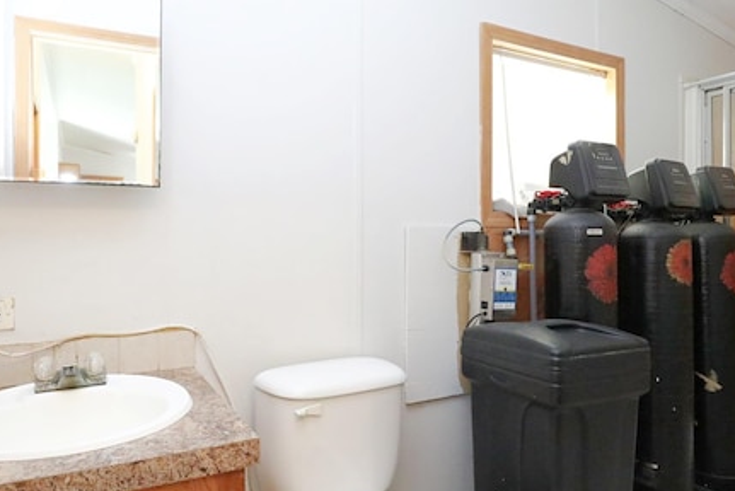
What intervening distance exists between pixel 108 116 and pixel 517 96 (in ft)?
5.70

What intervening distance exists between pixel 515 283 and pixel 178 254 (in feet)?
4.20

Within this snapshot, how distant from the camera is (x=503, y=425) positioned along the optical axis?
4.98ft

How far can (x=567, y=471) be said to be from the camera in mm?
1356

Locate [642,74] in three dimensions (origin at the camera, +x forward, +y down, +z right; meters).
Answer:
(2.58, -0.87, 1.37)

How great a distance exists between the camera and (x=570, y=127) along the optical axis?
2.44 m

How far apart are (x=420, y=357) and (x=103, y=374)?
111cm

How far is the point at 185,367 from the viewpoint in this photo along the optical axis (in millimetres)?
1372

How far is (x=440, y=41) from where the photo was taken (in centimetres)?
191

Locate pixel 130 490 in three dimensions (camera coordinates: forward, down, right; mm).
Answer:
(784, 422, -411)

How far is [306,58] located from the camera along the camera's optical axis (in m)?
1.61

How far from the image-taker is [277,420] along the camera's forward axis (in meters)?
1.33

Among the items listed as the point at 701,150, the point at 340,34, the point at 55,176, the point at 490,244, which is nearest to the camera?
the point at 55,176

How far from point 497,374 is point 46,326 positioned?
1.30m

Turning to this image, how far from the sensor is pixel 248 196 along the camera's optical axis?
4.92ft

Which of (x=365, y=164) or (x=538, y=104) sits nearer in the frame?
(x=365, y=164)

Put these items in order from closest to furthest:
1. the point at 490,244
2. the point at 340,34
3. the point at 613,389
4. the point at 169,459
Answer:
1. the point at 169,459
2. the point at 613,389
3. the point at 340,34
4. the point at 490,244

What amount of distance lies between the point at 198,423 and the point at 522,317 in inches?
60.4

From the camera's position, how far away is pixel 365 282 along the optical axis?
1.72m

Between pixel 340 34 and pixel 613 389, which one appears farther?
pixel 340 34

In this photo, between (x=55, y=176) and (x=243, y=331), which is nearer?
(x=55, y=176)

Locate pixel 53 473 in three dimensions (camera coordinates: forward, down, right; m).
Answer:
(0.72, 0.37, -0.51)

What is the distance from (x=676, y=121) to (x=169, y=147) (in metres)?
2.62
